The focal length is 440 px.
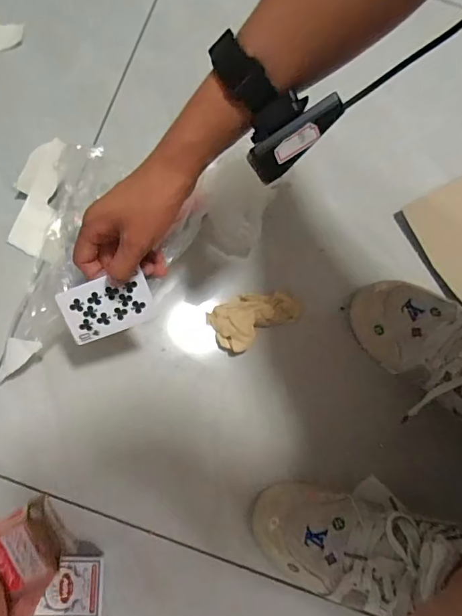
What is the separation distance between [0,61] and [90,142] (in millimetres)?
160

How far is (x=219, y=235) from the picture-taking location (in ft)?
1.74

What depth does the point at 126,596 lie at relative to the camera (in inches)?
17.72

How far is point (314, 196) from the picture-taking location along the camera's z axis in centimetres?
58.9

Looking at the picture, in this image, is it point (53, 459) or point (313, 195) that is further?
point (313, 195)

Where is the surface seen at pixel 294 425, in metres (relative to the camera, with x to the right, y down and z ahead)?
(0.070, 0.142, 0.541)

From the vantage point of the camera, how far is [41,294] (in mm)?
468

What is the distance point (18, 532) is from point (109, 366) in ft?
0.65

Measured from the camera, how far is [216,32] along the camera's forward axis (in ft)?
2.05

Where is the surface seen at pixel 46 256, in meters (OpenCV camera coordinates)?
(-0.221, -0.059, 0.498)

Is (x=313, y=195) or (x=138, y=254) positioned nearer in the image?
(x=138, y=254)

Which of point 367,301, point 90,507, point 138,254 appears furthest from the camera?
point 367,301

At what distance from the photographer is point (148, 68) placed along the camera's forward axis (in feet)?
1.95

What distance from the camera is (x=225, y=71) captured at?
1.088 ft

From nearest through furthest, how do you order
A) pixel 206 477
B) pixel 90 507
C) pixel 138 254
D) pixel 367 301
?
pixel 138 254
pixel 90 507
pixel 206 477
pixel 367 301

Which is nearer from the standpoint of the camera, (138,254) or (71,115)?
(138,254)

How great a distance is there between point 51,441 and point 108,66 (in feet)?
1.61

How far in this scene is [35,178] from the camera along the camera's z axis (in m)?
0.51

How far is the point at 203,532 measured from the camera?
0.48 metres

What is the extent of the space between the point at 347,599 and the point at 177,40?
2.263 ft

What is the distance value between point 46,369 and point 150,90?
0.39m

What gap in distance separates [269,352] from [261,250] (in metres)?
0.12

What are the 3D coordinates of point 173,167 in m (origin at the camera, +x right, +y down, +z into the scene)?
(-0.048, -0.108, 0.351)
